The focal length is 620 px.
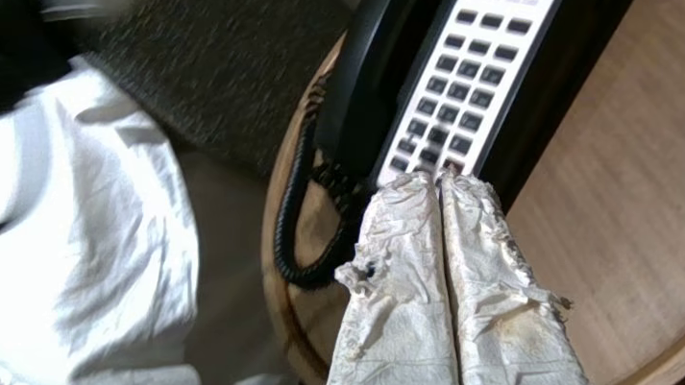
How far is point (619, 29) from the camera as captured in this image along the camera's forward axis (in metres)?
0.373

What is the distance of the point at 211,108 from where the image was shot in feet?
2.201

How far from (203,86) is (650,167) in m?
0.467

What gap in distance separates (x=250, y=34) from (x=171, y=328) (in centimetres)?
32.8

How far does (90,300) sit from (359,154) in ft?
1.209

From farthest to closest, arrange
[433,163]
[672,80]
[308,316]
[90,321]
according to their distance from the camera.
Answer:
[90,321]
[308,316]
[433,163]
[672,80]

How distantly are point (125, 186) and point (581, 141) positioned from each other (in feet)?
1.573

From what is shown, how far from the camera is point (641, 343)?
0.968 ft

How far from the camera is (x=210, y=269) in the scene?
0.676 m

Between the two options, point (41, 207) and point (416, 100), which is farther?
point (41, 207)

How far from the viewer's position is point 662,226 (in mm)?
311

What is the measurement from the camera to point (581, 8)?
36.1 centimetres

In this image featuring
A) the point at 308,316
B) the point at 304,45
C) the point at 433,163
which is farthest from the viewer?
the point at 304,45

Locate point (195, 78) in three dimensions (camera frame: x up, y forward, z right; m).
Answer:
(0.116, 0.659, -0.150)

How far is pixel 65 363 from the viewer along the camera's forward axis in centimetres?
62.4

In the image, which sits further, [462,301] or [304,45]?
[304,45]

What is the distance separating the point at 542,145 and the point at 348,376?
1.068 feet

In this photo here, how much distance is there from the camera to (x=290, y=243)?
1.646ft

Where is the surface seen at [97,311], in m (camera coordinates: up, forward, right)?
(-0.122, 0.642, -0.248)

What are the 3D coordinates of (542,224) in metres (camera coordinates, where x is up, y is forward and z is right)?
(-0.019, 0.360, 0.118)

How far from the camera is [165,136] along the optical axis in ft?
2.070

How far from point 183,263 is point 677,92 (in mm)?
498

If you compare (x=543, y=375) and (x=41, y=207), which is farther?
(x=41, y=207)
